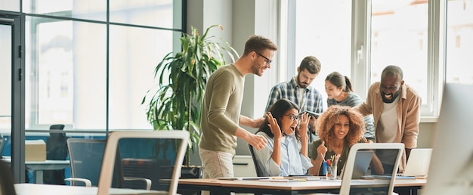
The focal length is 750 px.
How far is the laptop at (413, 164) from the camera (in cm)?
531.6
